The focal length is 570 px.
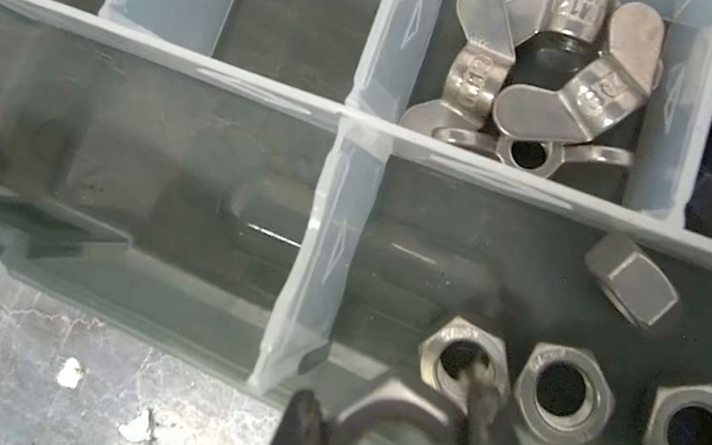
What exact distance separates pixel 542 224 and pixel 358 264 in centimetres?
5.7

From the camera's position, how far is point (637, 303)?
14.4cm

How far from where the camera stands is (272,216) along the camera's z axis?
0.19 metres

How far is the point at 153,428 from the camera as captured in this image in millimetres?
203

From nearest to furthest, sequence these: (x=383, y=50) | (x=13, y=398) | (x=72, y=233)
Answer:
1. (x=383, y=50)
2. (x=72, y=233)
3. (x=13, y=398)

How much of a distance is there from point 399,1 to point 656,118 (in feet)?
0.24

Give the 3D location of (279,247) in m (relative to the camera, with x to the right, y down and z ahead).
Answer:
(-0.024, 0.006, 0.192)

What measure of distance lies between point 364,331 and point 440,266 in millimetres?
30

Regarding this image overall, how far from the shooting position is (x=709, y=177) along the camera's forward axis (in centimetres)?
14.0

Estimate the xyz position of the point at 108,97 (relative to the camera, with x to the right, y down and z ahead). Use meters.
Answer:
(-0.089, -0.044, 0.209)

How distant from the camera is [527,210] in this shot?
17.3 centimetres

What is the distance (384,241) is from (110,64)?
11.9cm

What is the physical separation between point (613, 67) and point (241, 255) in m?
0.13

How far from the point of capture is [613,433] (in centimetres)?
16.7

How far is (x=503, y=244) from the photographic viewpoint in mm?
174

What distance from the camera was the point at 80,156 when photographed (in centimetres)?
21.1

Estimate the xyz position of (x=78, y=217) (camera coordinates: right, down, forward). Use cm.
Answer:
(-9.6, -0.4, 20.9)

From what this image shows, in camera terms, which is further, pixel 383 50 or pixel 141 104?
pixel 141 104

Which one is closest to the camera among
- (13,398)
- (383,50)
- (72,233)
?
(383,50)

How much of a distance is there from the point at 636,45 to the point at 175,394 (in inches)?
6.85

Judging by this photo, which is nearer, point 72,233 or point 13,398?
point 72,233

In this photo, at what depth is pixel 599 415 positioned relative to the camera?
0.512 feet
